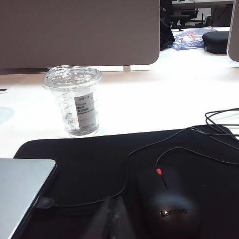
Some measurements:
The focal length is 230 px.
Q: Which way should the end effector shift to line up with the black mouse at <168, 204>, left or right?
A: Right, as far as I can tell.
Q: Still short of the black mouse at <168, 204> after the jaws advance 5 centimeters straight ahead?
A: yep
